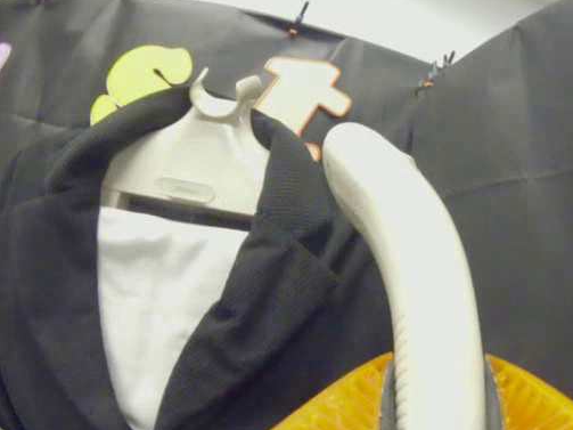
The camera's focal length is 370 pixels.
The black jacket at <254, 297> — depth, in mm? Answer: 202 millimeters
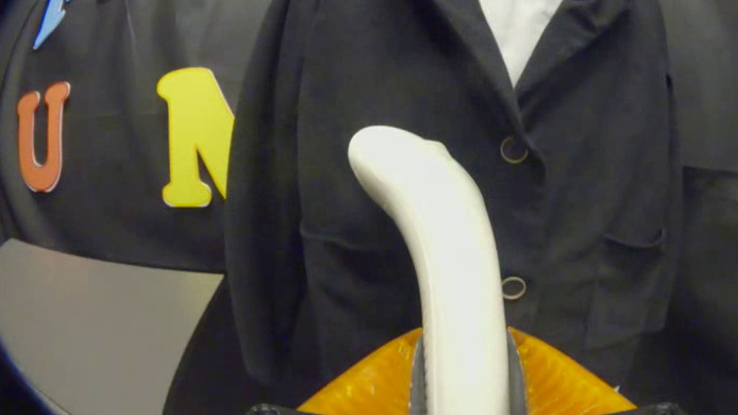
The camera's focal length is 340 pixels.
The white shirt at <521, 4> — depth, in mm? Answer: 210 millimeters
